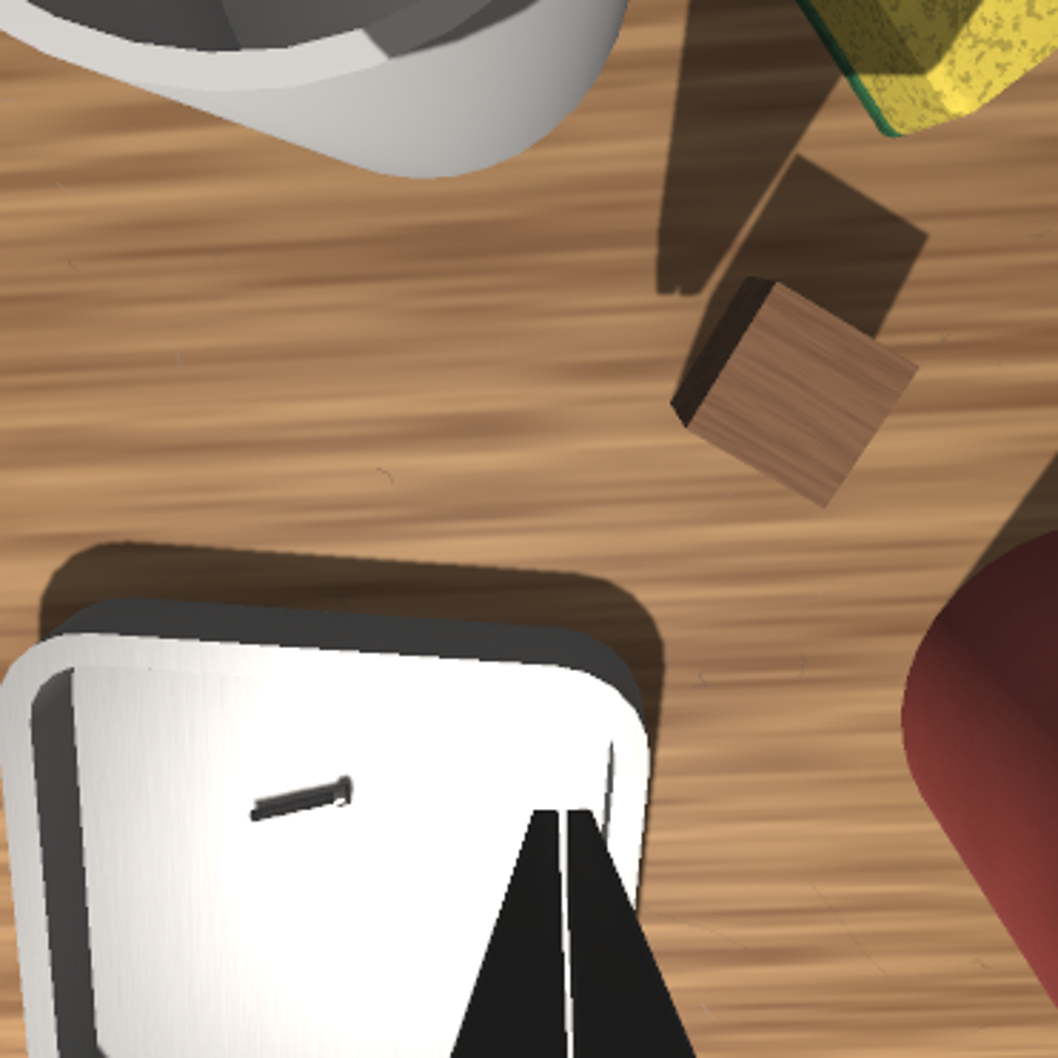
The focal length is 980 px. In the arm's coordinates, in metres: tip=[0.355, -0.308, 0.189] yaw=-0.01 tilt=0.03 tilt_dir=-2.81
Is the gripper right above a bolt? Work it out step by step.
Bolt: at (300, 805)
Going straight down, the gripper lands at: (565, 591)
Error right in the image: about -0.060 m
Error up in the image: about -0.049 m
Image right, in the arm's axes = (cos(yaw), sin(yaw)) = (cos(-0.01), sin(-0.01)) = (1.000, -0.010)
Image up, in the arm's axes = (-sin(yaw), cos(yaw)) = (0.010, 1.000)
Move = error right * image right + error up * image up = -0.060 * (1.000, -0.010) + (-0.049) * (0.010, 1.000) = (-0.060, -0.048) m
New position = tip + move = (0.355, -0.308) + (-0.060, -0.048) = (0.295, -0.356) m
Length of the move = sqrt((-0.060)^2 + (-0.048)^2) = 0.077 m
Lined up (within 0.02 m)? 0.077 >= 0.02, so no
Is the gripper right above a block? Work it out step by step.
Block: at (791, 389)
Going straight down, the gripper lands at: (565, 591)
Error right in the image: about 0.040 m
Error up in the image: about 0.047 m
Image right, in the arm's axes = (cos(yaw), sin(yaw)) = (cos(-0.01), sin(-0.01)) = (1.000, -0.010)
Image up, in the arm's axes = (-sin(yaw), cos(yaw)) = (0.010, 1.000)
Move = error right * image right + error up * image up = 0.040 * (1.000, -0.010) + 0.047 * (0.010, 1.000) = (0.040, 0.047) m
New position = tip + move = (0.355, -0.308) + (0.040, 0.047) = (0.395, -0.261) m
Length of the move = sqrt(0.040^2 + 0.047^2) = 0.062 m
Lined up (within 0.02 m)? 0.062 >= 0.02, so no
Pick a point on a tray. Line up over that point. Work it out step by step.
Tray: at (292, 928)
Going straight down, the gripper lands at: (565, 591)
Error right in the image: about -0.065 m
Error up in the image: about -0.084 m
Image right, in the arm's axes = (cos(yaw), sin(yaw)) = (cos(-0.01), sin(-0.01)) = (1.000, -0.010)
Image up, in the arm's axes = (-sin(yaw), cos(yaw)) = (0.010, 1.000)
Move = error right * image right + error up * image up = -0.065 * (1.000, -0.010) + (-0.084) * (0.010, 1.000) = (-0.066, -0.083) m
New position = tip + move = (0.355, -0.308) + (-0.066, -0.083) = (0.289, -0.391) m
Length of the move = sqrt((-0.066)^2 + (-0.083)^2) = 0.106 m
Already lined up (within 0.02 m)? 0.106 >= 0.02, so no
